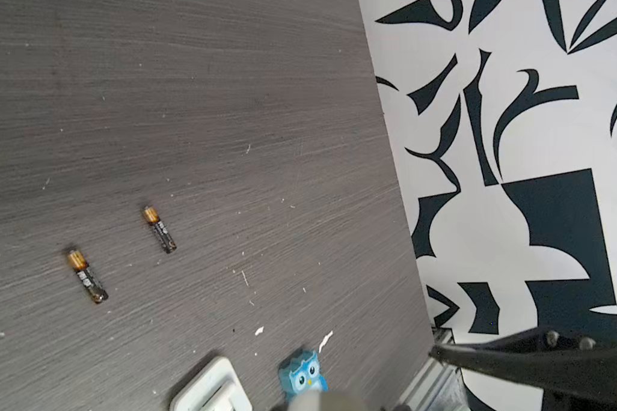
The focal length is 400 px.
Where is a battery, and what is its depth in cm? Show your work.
Pixel: (76, 259)
Edge pixels: (69, 249), (102, 301)
Apparent span = √((102 − 69)² + (301 − 249)²) = 62 px
True span ≈ 4.5 cm
Distance = focal length × true span ÷ apparent span = 400 × 4.5 ÷ 62 = 29.0 cm
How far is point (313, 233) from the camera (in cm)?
53.3
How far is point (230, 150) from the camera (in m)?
0.445
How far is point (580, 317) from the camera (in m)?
0.666
